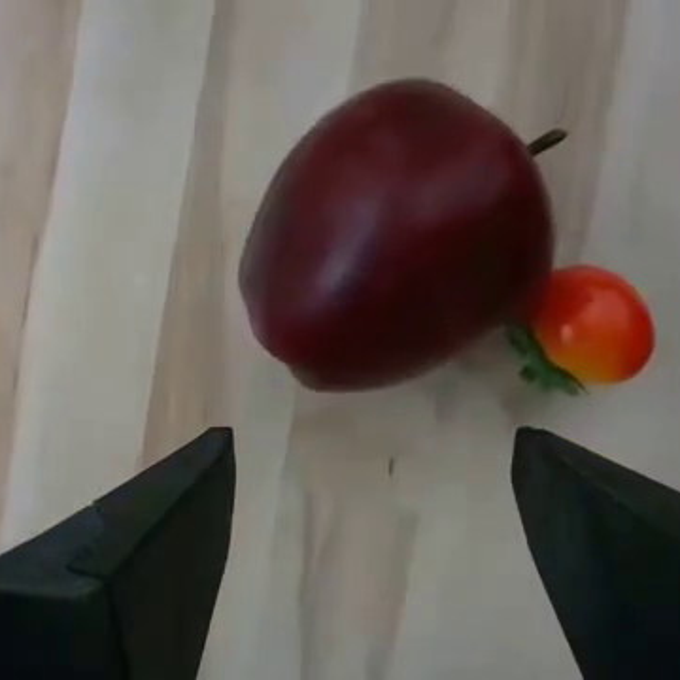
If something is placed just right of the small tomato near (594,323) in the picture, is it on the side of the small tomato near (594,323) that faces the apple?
no
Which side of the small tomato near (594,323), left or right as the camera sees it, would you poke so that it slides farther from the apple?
left
